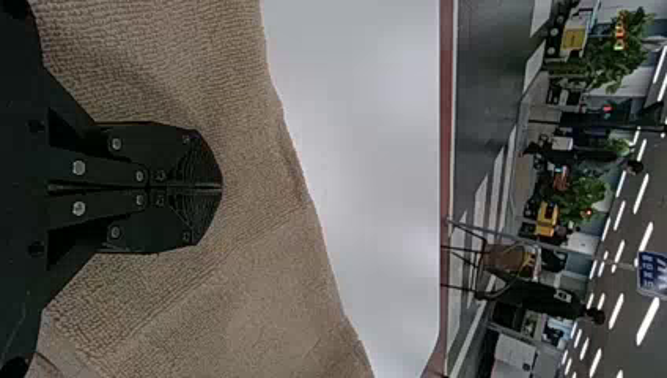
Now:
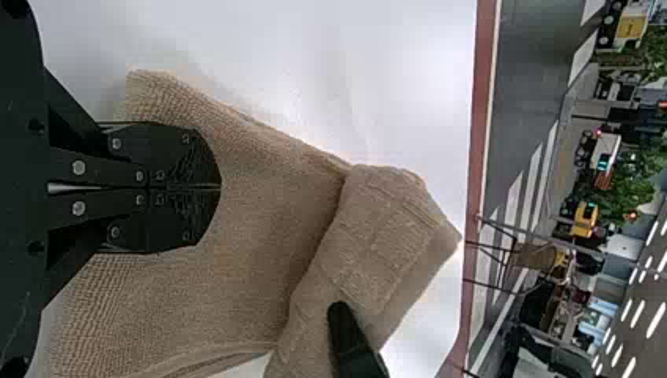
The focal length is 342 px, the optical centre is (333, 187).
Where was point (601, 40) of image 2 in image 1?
[549, 50]
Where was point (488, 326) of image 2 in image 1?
[464, 330]
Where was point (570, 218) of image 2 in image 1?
[533, 218]
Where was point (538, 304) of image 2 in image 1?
[510, 304]
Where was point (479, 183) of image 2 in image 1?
[447, 188]
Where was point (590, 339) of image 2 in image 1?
[559, 334]
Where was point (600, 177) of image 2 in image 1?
[557, 178]
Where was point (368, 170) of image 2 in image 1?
moved
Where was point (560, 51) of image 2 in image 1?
[514, 61]
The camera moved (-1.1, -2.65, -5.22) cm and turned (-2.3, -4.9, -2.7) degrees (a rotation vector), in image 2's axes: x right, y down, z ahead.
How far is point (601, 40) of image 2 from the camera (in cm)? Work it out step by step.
In image 1: (549, 50)
Lens distortion: small
With the camera's turn undone = (549, 50) rotated by (2.3, 4.9, 2.7) degrees = (604, 37)
Parallax in x = 604 - 601 = 3 px, too small to triangulate
Estimated depth ~ 679.1 cm
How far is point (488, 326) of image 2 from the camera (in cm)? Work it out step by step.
In image 1: (464, 330)
Lens distortion: small
With the camera's turn undone = (464, 330) rotated by (2.3, 4.9, 2.7) degrees = (489, 326)
Parallax in x = 489 - 488 = 1 px, too small to triangulate
Estimated depth ~ 546.1 cm
